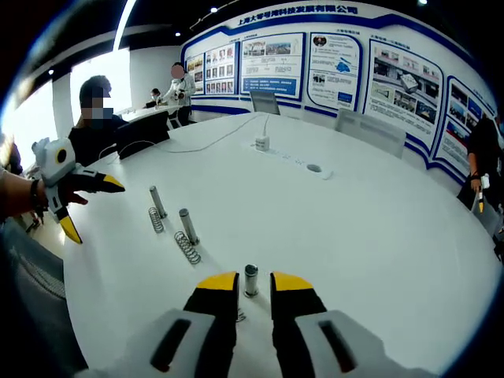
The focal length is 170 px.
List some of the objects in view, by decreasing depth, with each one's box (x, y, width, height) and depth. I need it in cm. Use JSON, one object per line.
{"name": "gray office chair", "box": [250, 91, 30, 24], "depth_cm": 175.5}
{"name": "gray office chair", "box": [335, 109, 71, 49], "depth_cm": 66.5}
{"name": "black laptop", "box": [115, 110, 54, 49], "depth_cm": 46.5}
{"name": "white power adapter", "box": [255, 117, 14, 35], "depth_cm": 45.2}
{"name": "white power strip", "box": [246, 143, 87, 37], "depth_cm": 39.2}
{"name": "metal coil spring", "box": [148, 207, 16, 26], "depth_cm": 24.2}
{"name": "metal coil spring", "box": [174, 231, 27, 34], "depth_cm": 21.2}

